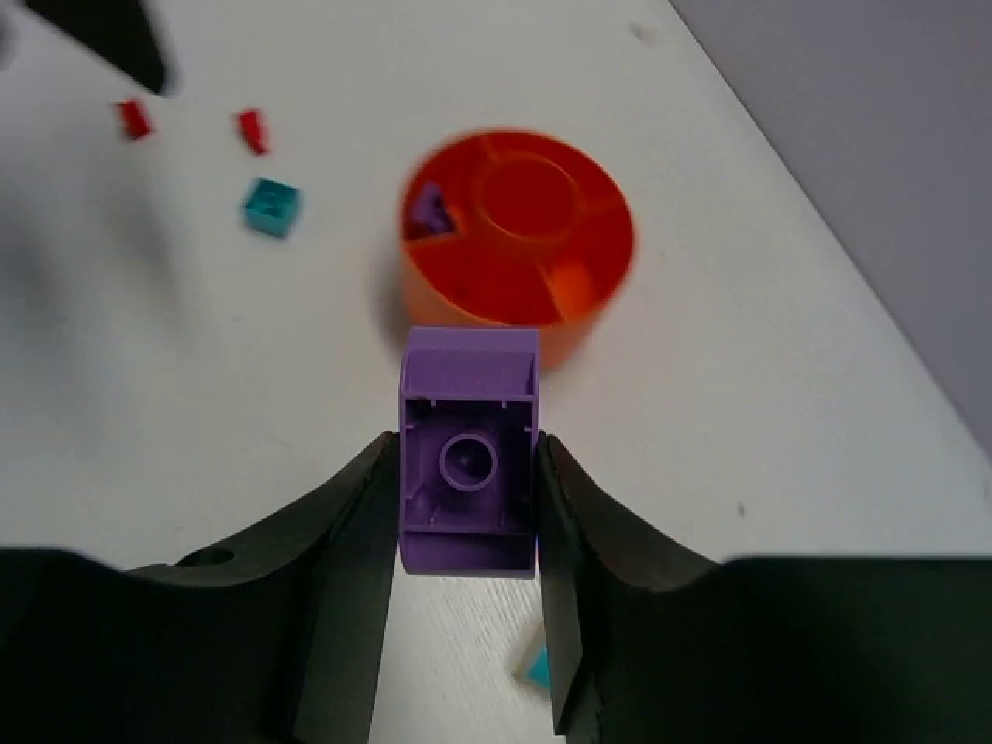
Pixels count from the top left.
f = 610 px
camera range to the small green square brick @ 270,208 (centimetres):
44
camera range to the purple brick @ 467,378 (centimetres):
14
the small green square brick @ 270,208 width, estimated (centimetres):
4
